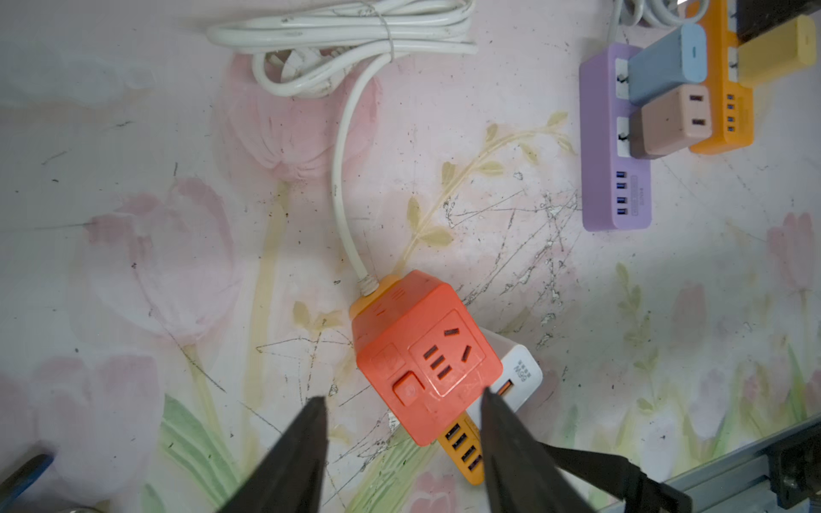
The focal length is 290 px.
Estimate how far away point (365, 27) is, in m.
0.214
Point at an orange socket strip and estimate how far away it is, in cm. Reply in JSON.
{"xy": [429, 362], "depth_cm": 14.9}
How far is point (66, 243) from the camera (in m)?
0.180
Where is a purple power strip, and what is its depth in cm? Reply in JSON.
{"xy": [617, 204], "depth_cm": 25.9}
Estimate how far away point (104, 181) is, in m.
0.185
